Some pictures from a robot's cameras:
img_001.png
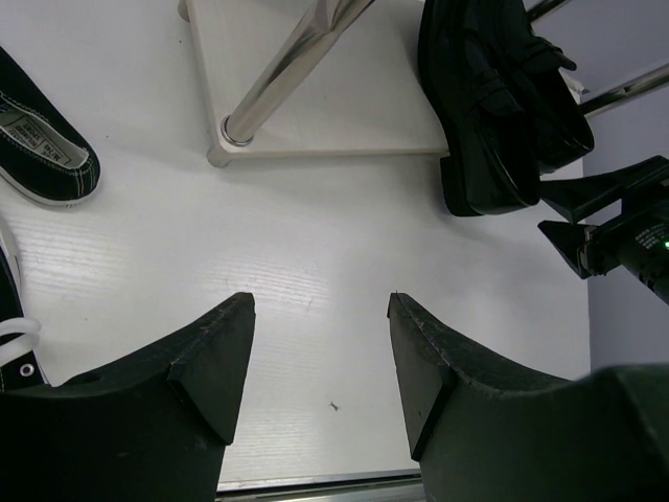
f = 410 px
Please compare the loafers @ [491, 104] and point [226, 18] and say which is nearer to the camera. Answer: point [226, 18]
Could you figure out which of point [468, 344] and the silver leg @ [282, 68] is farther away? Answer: the silver leg @ [282, 68]
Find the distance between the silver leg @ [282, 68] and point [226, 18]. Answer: 16 centimeters
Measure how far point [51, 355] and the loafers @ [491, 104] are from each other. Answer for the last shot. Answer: 49 centimeters
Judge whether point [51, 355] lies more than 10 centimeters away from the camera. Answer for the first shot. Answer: yes
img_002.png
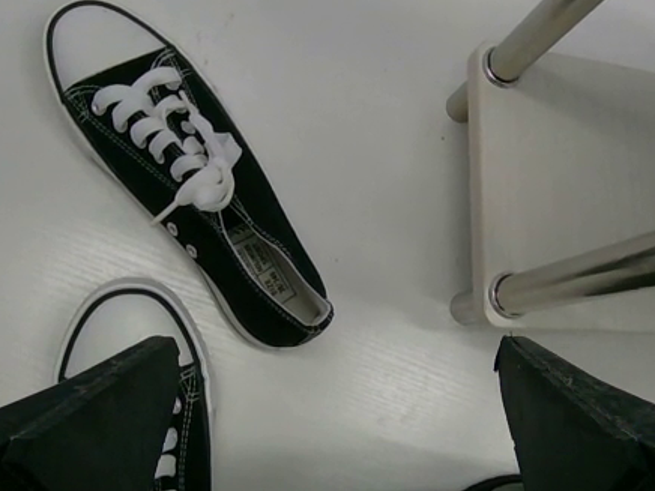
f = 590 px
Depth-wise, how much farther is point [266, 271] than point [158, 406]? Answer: 25 centimeters
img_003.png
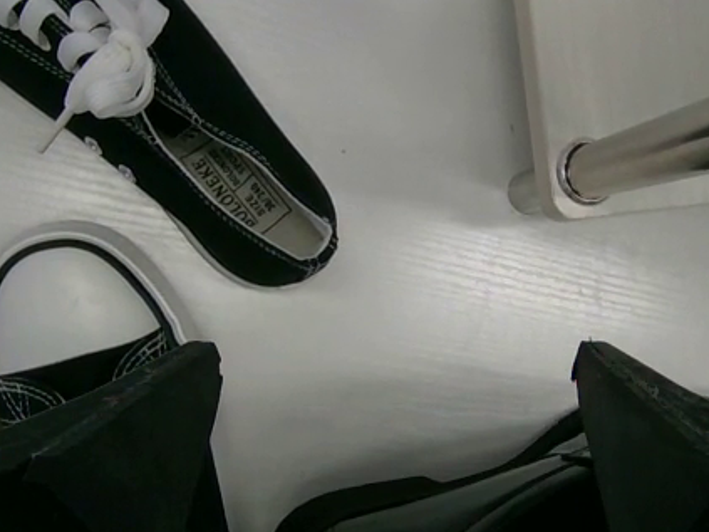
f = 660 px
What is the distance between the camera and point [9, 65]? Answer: 28 centimeters
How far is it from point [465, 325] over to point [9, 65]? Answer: 24 centimeters
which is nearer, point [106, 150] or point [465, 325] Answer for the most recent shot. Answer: point [106, 150]
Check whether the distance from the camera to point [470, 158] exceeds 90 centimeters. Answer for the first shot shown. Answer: no
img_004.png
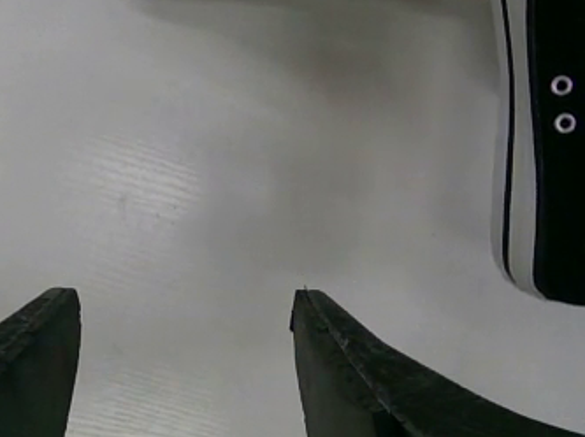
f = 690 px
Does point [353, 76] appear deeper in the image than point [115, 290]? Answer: yes
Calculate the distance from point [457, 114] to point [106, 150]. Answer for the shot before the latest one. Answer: 17 centimeters
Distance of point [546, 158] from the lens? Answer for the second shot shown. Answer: 40 centimeters
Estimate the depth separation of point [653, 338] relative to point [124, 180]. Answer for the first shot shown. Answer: 32 centimeters
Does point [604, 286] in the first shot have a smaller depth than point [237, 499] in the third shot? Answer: no
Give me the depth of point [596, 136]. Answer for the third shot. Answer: 29 centimeters
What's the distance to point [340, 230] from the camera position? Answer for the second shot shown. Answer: 42 centimeters
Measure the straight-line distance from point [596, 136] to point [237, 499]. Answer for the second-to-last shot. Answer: 24 centimeters
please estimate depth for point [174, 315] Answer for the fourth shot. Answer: 38 centimeters
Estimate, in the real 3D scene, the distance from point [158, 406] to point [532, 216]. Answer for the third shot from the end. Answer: 31 centimeters
